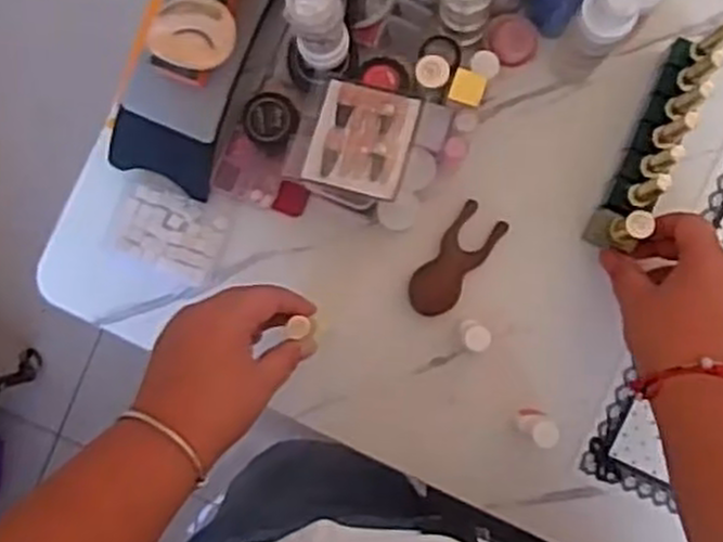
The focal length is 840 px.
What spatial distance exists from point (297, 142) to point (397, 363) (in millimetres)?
185

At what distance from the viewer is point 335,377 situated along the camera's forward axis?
0.640 meters

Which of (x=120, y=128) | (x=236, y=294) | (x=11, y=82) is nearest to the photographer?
(x=236, y=294)

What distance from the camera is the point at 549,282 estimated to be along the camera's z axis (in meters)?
0.634

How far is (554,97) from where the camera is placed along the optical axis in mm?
642

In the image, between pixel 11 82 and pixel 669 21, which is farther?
pixel 11 82

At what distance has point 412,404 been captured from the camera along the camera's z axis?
2.101 ft

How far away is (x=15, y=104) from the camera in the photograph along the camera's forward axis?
1583mm

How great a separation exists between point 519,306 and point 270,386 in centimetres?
20.9

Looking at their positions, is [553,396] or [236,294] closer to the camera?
[236,294]

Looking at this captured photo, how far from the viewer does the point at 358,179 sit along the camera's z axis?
569mm

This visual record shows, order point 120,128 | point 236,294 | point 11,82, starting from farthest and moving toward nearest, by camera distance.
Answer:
point 11,82, point 120,128, point 236,294

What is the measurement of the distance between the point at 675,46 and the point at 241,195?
333mm

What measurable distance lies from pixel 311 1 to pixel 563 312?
0.954ft

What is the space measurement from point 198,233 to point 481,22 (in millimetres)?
260

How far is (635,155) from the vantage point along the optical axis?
1.976ft

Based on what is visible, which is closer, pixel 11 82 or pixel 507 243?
pixel 507 243

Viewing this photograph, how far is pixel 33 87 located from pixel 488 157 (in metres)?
1.217

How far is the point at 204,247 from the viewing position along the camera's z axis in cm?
64.4

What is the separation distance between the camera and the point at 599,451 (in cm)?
63.0

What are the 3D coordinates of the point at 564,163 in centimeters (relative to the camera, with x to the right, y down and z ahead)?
(15.2, -8.1, 63.8)

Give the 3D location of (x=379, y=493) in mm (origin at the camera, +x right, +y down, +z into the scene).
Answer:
(16, 189, 718)

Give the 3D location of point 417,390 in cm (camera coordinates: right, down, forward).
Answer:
(4.3, 9.1, 64.0)
